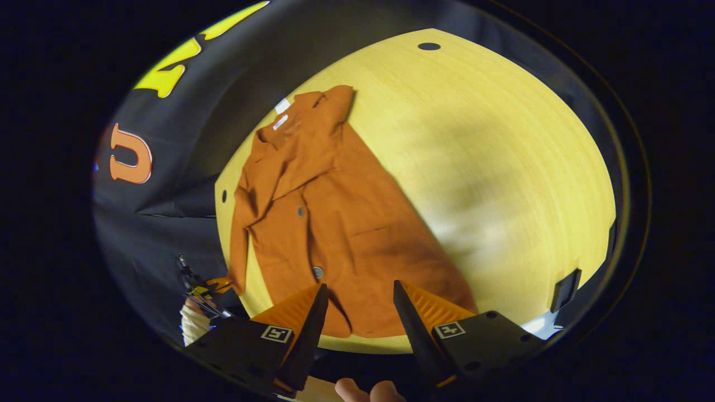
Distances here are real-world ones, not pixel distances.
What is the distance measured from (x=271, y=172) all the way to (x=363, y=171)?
0.754ft

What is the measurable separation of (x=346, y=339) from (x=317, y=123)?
49.6cm

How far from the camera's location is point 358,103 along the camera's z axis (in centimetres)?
29.8

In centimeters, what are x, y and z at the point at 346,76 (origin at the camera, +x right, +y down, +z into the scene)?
(-2.9, -35.0, 32.3)

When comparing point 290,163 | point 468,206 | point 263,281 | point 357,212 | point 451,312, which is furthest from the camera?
point 263,281

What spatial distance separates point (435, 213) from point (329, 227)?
0.168m

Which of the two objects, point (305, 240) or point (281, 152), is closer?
point (305, 240)

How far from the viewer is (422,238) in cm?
21.4

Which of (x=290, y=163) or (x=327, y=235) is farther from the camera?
(x=290, y=163)

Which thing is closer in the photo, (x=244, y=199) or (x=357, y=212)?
(x=357, y=212)

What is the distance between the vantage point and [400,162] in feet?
0.831

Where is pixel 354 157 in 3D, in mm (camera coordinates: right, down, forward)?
(-6, -85, 270)

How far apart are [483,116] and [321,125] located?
277 millimetres

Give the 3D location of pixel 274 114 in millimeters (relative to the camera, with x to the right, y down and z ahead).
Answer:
(-256, -315, 437)

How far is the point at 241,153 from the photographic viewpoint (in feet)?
1.690

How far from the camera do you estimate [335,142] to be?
27.9 centimetres

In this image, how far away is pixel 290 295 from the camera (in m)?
0.337

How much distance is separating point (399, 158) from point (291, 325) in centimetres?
25.8

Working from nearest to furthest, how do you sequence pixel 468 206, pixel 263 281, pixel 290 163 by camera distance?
pixel 468 206
pixel 290 163
pixel 263 281

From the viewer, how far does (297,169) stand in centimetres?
31.9

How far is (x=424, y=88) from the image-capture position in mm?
235

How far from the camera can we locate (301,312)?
92mm

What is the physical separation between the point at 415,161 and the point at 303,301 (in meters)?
0.235
